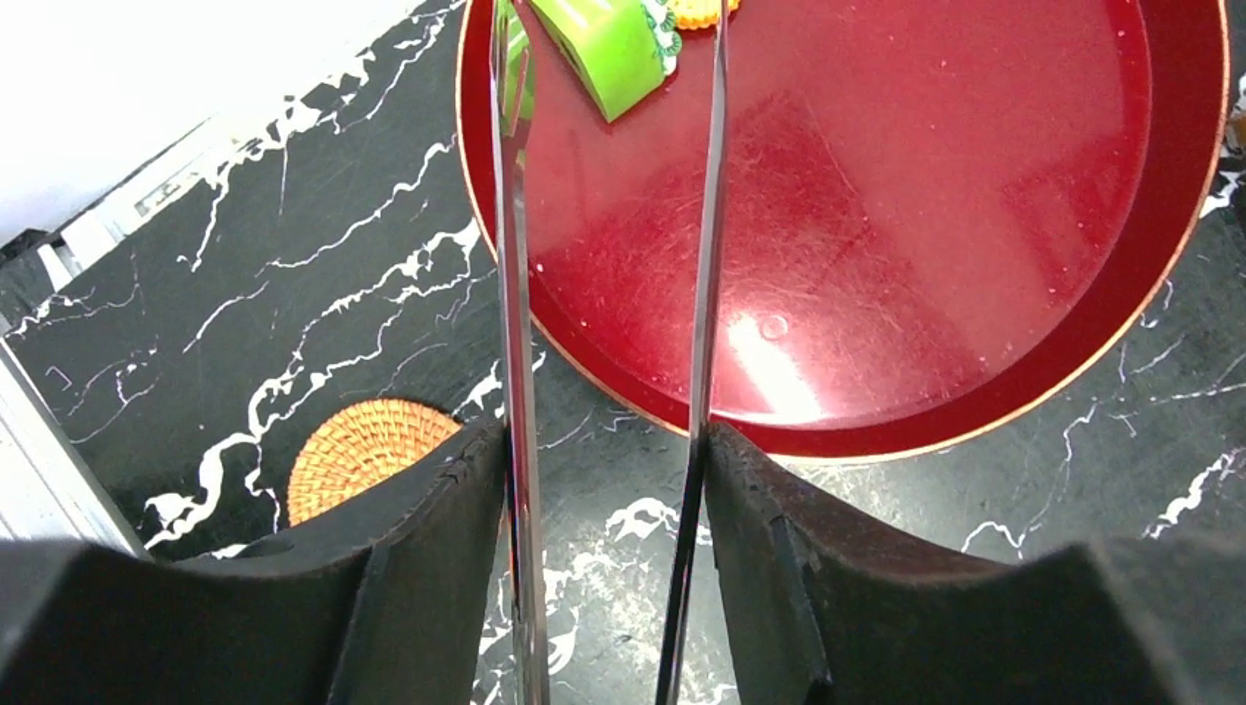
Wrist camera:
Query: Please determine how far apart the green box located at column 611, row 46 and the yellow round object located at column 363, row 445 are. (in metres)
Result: 0.201
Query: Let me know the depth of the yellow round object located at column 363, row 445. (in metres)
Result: 0.289
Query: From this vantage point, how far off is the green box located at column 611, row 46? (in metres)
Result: 0.241
